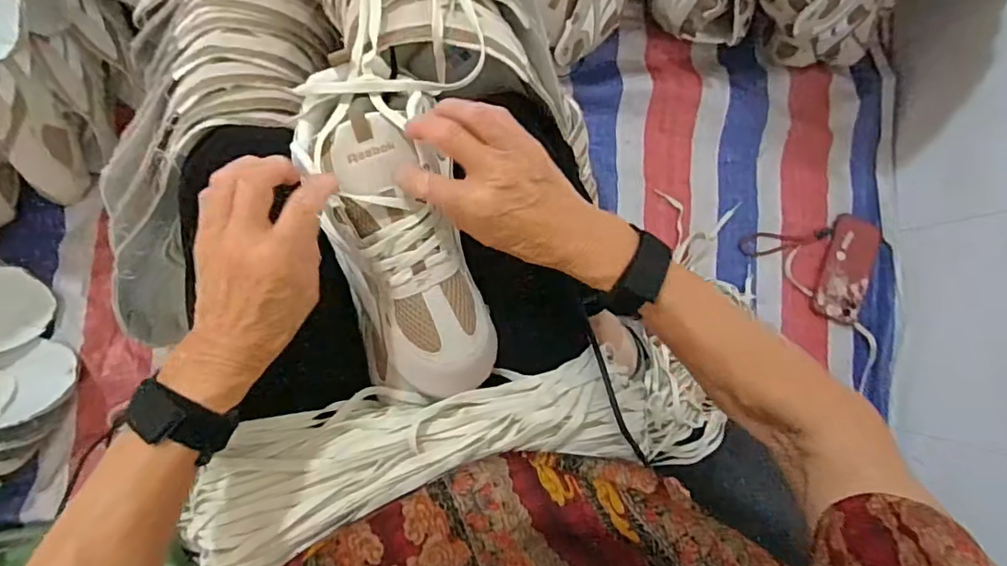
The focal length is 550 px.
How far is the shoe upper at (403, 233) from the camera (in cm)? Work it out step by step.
Opposite edges: (342, 93), (453, 396)
Real size across the line of sight ~ 24.5 cm
Size in the image = sqrt((453 - 342)**2 + (396 - 93)**2) = 323 px
Distance = focal length * real size / size in the image = 550 * 24.5 / 323 = 41.7 cm
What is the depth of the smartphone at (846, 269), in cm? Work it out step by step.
Opposite edges: (861, 219), (831, 320)
Real size across the line of sight ~ 16.2 cm
Size in the image = sqrt((861 - 831)**2 + (320 - 219)**2) = 105 px
Distance = focal length * real size / size in the image = 550 * 16.2 / 105 = 84.9 cm
